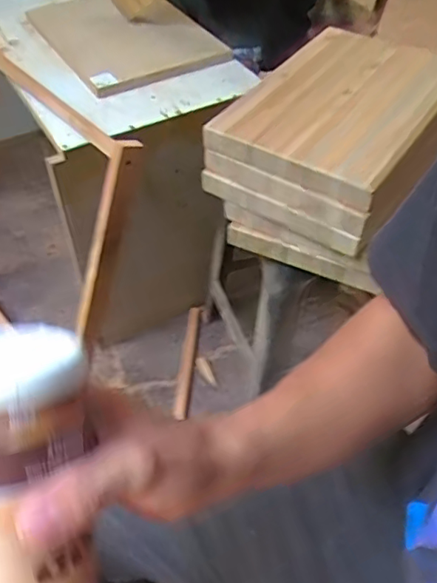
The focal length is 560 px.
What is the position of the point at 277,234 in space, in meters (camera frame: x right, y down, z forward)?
(0.089, -0.085, 0.845)

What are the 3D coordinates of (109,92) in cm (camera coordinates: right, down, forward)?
(-20.1, -36.8, 103.8)

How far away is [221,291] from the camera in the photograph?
1.266 meters

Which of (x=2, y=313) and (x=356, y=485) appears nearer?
(x=356, y=485)

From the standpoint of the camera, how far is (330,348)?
0.411 m

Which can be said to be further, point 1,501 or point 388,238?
point 388,238

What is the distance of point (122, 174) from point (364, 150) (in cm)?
35.8

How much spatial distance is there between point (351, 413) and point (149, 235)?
733 mm

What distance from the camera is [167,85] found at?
1.055 m

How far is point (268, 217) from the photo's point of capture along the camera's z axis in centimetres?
83.4

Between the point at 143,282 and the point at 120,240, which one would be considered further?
the point at 143,282

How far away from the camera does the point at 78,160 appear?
957 mm

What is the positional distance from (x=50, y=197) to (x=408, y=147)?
48.74 inches

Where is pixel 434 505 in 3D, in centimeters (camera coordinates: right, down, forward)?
(16.1, 15.9, 41.3)

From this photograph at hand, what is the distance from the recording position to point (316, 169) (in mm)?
747

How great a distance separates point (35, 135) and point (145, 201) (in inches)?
39.93

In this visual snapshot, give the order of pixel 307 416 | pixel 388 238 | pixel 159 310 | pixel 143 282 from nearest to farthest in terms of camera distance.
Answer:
pixel 307 416 → pixel 388 238 → pixel 143 282 → pixel 159 310

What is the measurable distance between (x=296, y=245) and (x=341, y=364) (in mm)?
461

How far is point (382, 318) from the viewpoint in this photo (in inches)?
16.63

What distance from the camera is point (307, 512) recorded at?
0.473 metres

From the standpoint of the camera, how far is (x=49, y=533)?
23.2cm

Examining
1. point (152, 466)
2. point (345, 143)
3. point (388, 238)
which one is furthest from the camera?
point (345, 143)

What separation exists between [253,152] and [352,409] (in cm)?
48.1
